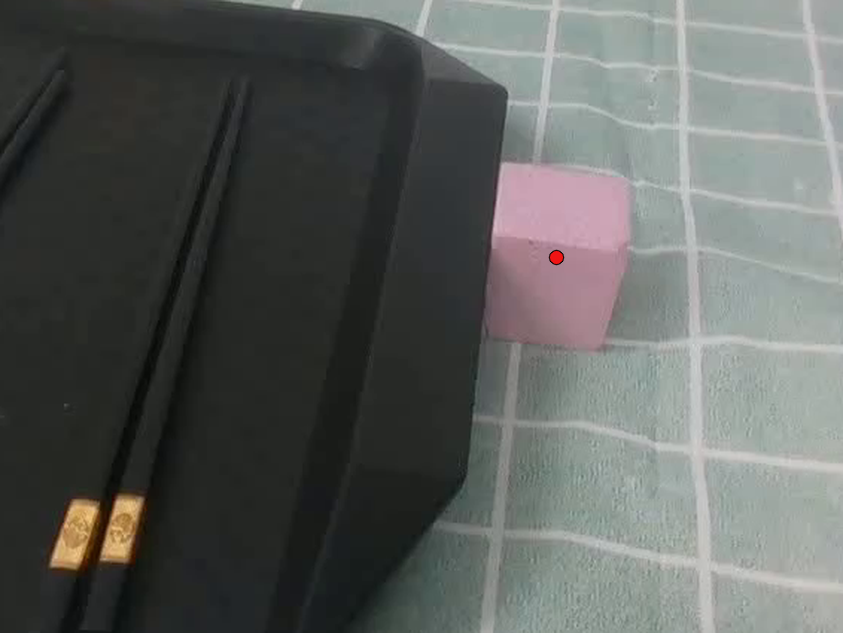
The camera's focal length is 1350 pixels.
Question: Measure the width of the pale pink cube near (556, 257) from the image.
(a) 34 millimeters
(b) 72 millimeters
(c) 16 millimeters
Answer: (a)

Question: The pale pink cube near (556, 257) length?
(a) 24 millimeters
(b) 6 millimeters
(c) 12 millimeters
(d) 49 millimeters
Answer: (d)

